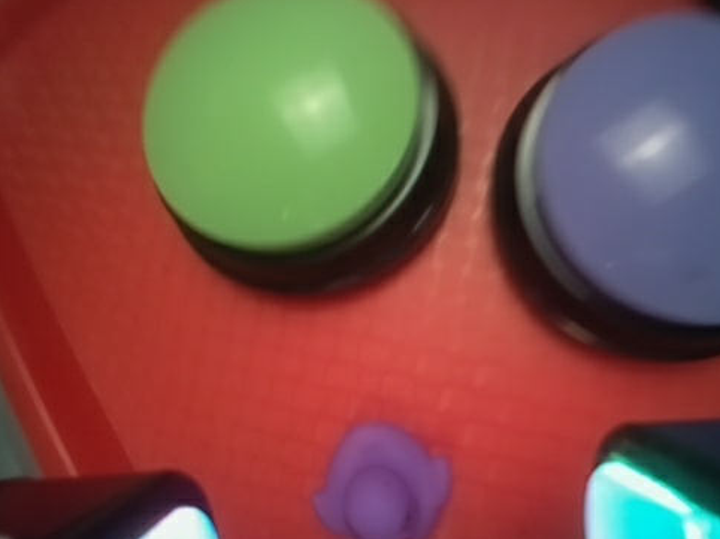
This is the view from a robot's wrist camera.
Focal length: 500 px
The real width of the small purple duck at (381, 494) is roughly 3.2 centimeters.
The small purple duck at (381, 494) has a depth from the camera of 11.7 centimeters.
